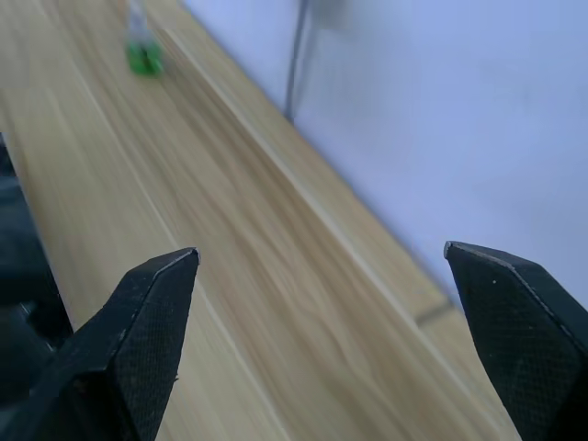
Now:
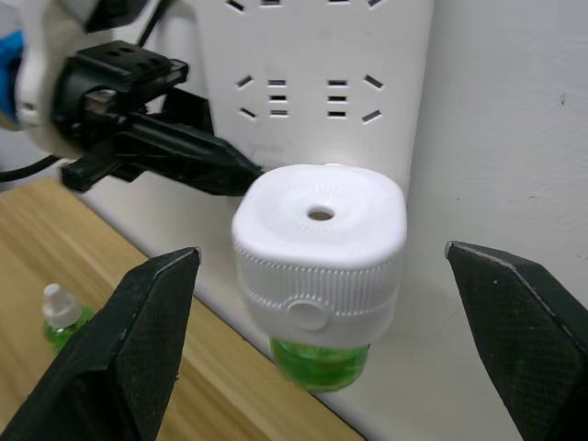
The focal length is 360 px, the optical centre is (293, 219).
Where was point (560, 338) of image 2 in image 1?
on the gripper
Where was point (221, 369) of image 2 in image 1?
[234, 90]
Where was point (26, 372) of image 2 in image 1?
[92, 61]
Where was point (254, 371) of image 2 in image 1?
[259, 96]
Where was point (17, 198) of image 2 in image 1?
out of view
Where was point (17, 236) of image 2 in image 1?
out of view
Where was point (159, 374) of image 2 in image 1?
on the gripper
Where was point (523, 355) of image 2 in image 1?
on the gripper
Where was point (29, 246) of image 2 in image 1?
out of view
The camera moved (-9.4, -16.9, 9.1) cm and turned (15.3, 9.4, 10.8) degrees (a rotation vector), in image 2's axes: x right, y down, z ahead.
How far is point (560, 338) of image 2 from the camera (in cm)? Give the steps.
In image 1: it moves with the camera, so can't triangulate
Depth ~ 6.1 cm
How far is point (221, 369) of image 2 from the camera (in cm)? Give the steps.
In image 1: (234, 90)
Lens distortion: small
Without the rotation = (234, 90) rotated by (-15.3, -9.4, -10.8) degrees = (162, 206)
Shift in y = 206 - 369 = -163 px
Pixels from centre = 206 - 219 = -13 px
Depth = (focal length * move down - pixels from centre * move ahead) / shift = (360 * (-16.9) - (-13) * 9.1) / (-163) = (-6084 - (-118.3)) / (-163) = -5965.7 / (-163) = 36.6 cm
